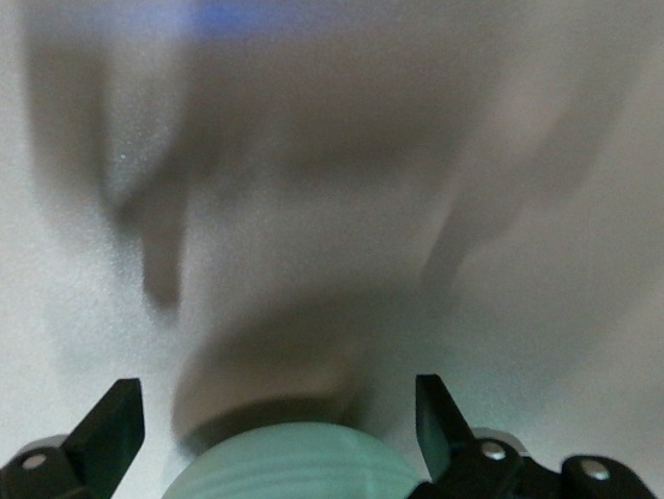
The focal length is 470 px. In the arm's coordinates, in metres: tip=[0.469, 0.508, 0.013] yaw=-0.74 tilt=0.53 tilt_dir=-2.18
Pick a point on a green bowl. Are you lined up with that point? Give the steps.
Green bowl: pixel (296, 463)
Where the gripper would land: (280, 350)
Error right in the image ≈ 0.003 m
Error up in the image ≈ -0.015 m
Image right, in the arm's axes = (cos(yaw), sin(yaw)) = (cos(-0.74), sin(-0.74)) = (0.738, -0.674)
Image up, in the arm's axes = (-sin(yaw), cos(yaw)) = (0.674, 0.738)
Move = error right × image right + error up × image up = 0.003 × (0.738, -0.674) + (-0.015) × (0.674, 0.738) = (-0.008, -0.013) m
Goal = tip + move = (0.469, 0.508) + (-0.008, -0.013) = (0.461, 0.495) m
Length of the move = √((-0.008)² + (-0.013)²) = 0.015 m
Lined up (within 0.02 m)? 0.015 < 0.02, so yes
